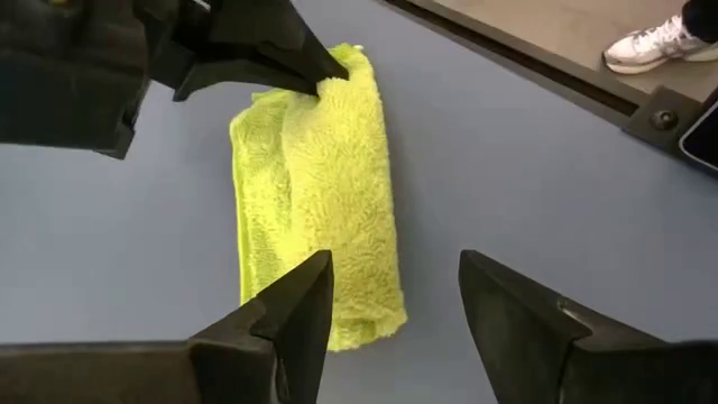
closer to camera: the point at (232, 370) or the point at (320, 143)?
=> The point at (232, 370) is closer.
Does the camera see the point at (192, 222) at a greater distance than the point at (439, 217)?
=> yes
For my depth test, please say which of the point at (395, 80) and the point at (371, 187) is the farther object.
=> That's the point at (395, 80).
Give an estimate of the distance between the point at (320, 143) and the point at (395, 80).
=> Estimated: 6.4 cm.
